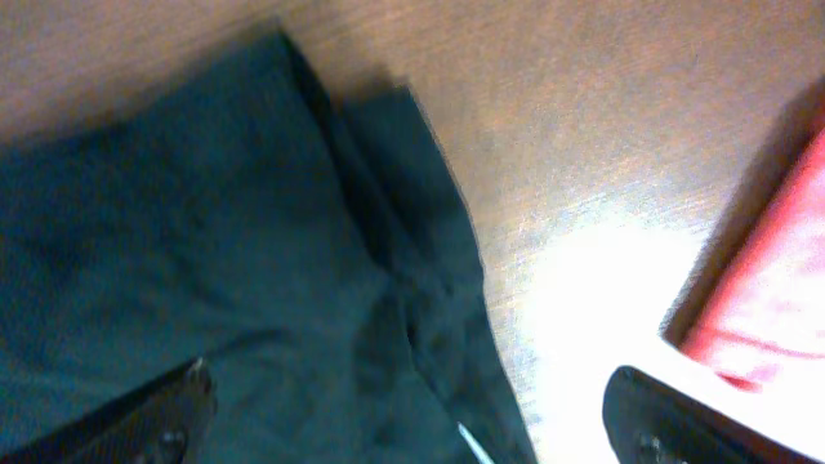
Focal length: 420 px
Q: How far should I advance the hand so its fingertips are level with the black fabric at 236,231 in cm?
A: 7.3 cm
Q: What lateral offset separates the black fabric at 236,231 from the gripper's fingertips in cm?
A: 6.6 cm left
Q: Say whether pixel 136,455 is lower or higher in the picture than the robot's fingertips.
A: lower
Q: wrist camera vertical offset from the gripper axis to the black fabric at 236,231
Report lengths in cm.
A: 0.4 cm up
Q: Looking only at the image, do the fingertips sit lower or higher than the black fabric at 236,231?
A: lower
